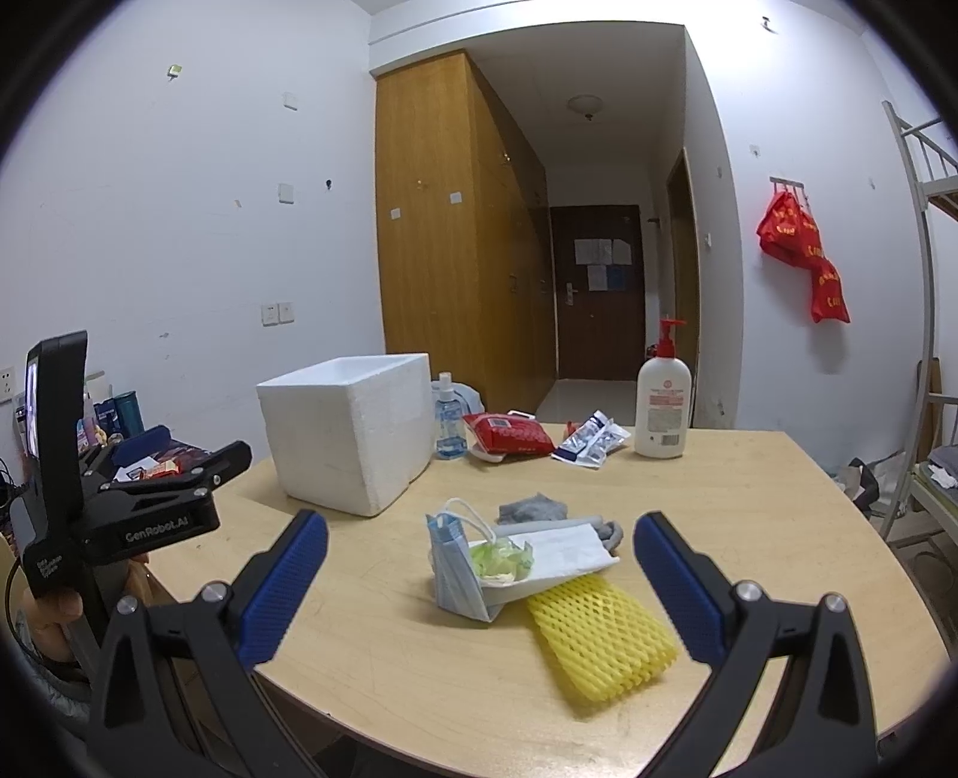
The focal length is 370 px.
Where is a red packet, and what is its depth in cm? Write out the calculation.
Location: (508, 433)
Opposite edges: (474, 434), (546, 434)
Size in pixels = 546 - 474 = 72 px
Physical size ≈ 10.8 cm
Distance = focal length × physical size / size in pixels = 370 × 10.8 / 72 = 55.5 cm
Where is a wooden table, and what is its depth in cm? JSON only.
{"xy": [747, 508], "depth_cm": 33.5}
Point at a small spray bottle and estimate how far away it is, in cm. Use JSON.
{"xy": [449, 419], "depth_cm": 54.7}
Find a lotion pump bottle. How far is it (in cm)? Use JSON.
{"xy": [661, 401], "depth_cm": 46.6}
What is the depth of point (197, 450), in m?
0.631
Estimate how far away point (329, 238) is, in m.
1.511
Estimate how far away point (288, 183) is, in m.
1.206
